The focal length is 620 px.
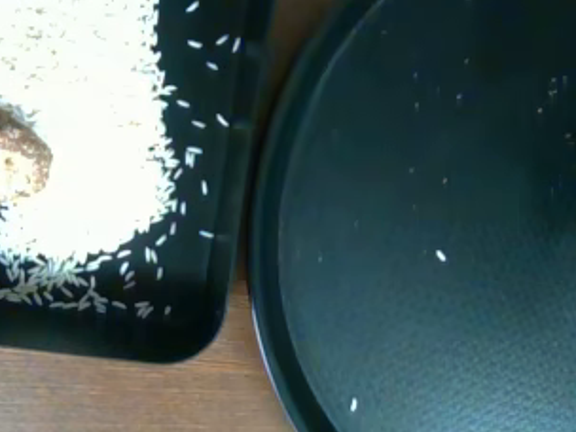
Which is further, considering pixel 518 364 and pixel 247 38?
pixel 518 364

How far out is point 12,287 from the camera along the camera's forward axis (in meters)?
0.29

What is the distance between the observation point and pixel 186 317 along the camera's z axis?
298mm

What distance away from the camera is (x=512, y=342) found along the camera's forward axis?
32.0 cm

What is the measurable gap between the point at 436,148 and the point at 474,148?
0.066 ft

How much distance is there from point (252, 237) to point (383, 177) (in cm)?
7.2

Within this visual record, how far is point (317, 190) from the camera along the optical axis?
30.3 cm

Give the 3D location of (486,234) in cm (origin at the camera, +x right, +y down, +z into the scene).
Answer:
(10.3, 0.9, 31.5)

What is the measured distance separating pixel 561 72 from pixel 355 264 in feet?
0.48

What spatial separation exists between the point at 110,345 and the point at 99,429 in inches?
1.90

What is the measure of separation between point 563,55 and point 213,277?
0.21m

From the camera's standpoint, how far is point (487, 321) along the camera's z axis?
1.042 feet

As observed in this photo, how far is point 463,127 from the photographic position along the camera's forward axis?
0.31 m

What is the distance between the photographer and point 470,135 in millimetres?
310

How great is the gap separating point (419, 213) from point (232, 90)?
11.0cm

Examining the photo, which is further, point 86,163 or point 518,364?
point 518,364

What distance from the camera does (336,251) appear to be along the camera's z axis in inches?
12.05

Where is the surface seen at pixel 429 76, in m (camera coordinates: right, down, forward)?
(0.070, -0.068, 0.306)

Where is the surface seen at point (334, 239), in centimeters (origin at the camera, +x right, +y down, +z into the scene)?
(2.3, 1.2, 30.6)

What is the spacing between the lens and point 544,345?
322mm

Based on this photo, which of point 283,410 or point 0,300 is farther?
point 283,410
